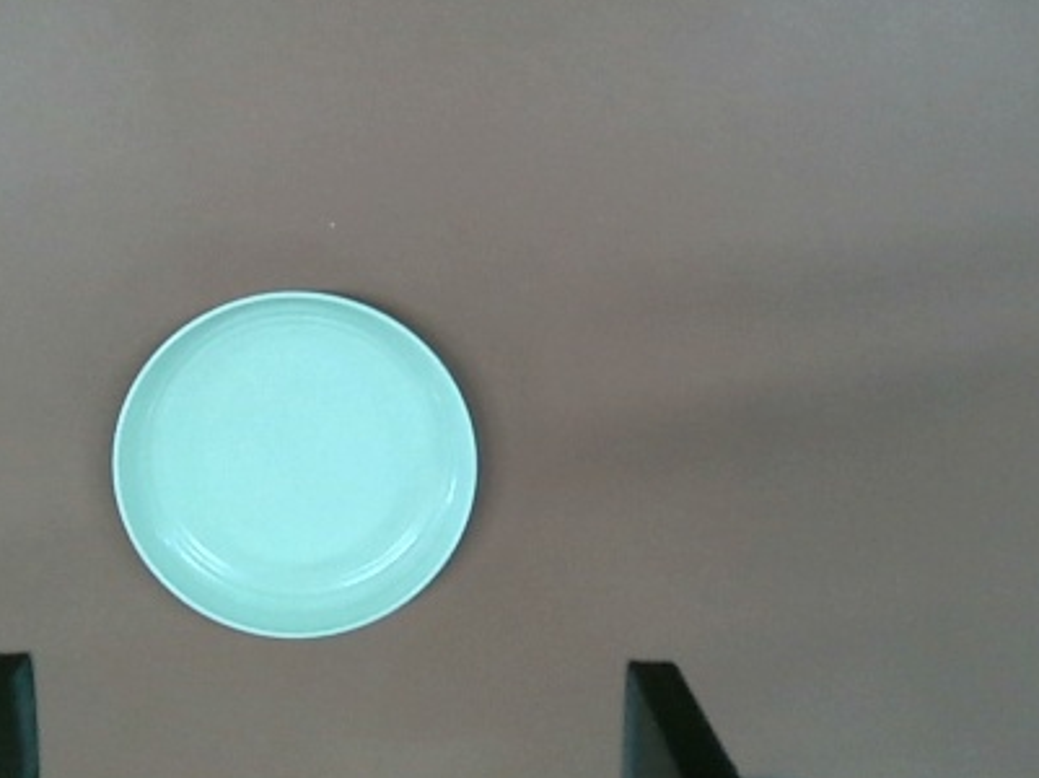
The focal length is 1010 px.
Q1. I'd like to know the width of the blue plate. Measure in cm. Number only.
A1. 19.7

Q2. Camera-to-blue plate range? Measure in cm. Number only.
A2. 56.7

